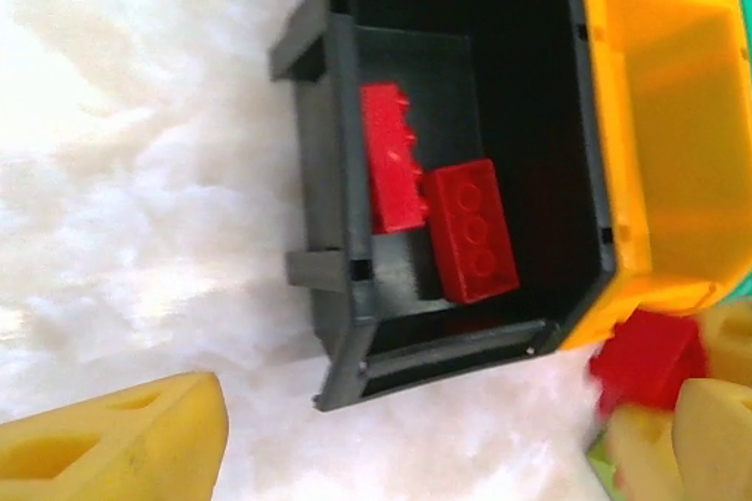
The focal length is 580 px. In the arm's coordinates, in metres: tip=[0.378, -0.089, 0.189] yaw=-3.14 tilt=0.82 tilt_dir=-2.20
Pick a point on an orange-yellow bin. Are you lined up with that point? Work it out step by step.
Orange-yellow bin: at (683, 155)
Going straight down, the gripper lands at: (224, 339)
Gap right in the image ≈ 0.244 m
Gap up in the image ≈ 0.101 m
Image right, in the arm's axes = (cos(yaw), sin(yaw)) = (cos(-3.14), sin(-3.14)) = (-1.000, -0.002)
Image up, in the arm's axes = (-sin(yaw), cos(yaw)) = (0.002, -1.000)
Move = gap right * image right + gap up * image up = 0.244 * (-1.000, -0.002) + 0.101 * (0.002, -1.000) = (-0.244, -0.101) m
New position = tip + move = (0.378, -0.089) + (-0.244, -0.101) = (0.134, -0.190) m
Distance to move = sqrt((-0.244)^2 + (-0.101)^2) = 0.264 m
Lined up (within 0.02 m)? 0.264 >= 0.02, so no
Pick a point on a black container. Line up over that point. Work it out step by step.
Black container: at (463, 19)
Going straight down, the gripper lands at: (224, 339)
Gap right in the image ≈ 0.095 m
Gap up in the image ≈ 0.153 m
Image right, in the arm's axes = (cos(yaw), sin(yaw)) = (cos(-3.14), sin(-3.14)) = (-1.000, -0.002)
Image up, in the arm's axes = (-sin(yaw), cos(yaw)) = (0.002, -1.000)
Move = gap right * image right + gap up * image up = 0.095 * (-1.000, -0.002) + 0.153 * (0.002, -1.000) = (-0.095, -0.153) m
New position = tip + move = (0.378, -0.089) + (-0.095, -0.153) = (0.283, -0.242) m
Distance to move = sqrt((-0.095)^2 + (-0.153)^2) = 0.180 m
Lined up before moving (within 0.02 m)? 0.180 >= 0.02, so no
